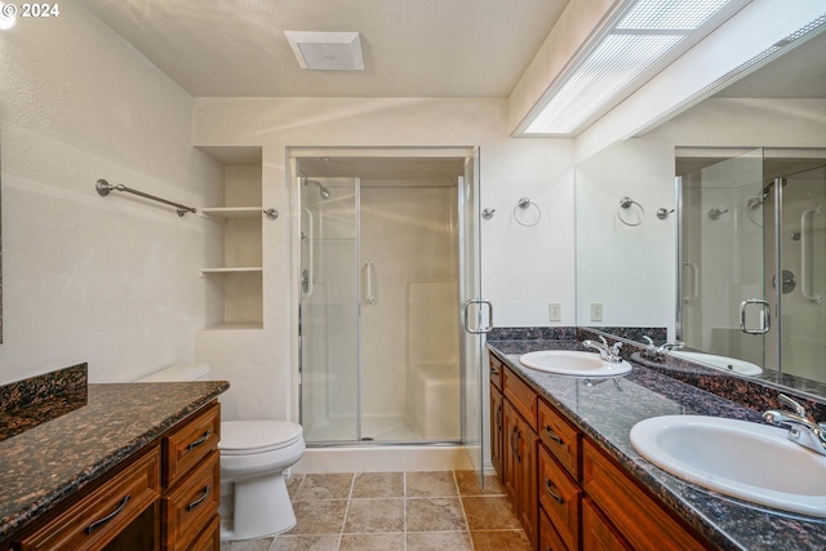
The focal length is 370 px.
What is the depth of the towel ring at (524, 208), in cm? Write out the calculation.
Edges: (527, 197), (527, 227)
Physical size ≈ 19.8 cm
Apparent size = 227 - 197 = 30 px
Distance from the camera = focal length * physical size / apparent size = 370 * 19.8 / 30 = 244.2 cm
